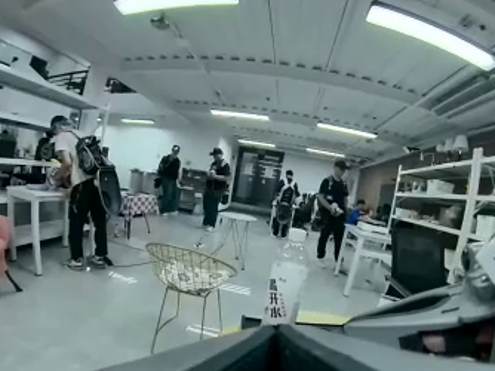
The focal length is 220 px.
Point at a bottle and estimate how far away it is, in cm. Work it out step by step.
Position in the image: (289, 269)
Endpoints: (270, 273), (304, 282)
Apparent size = sqrt((304 - 270)**2 + (282 - 273)**2) = 35 px
Actual size ~ 6.0 cm
Distance = focal length * actual size / apparent size = 220 * 6.0 / 35 = 37.7 cm
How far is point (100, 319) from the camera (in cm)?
131.4
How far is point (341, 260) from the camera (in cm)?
327.2
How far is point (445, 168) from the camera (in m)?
2.56
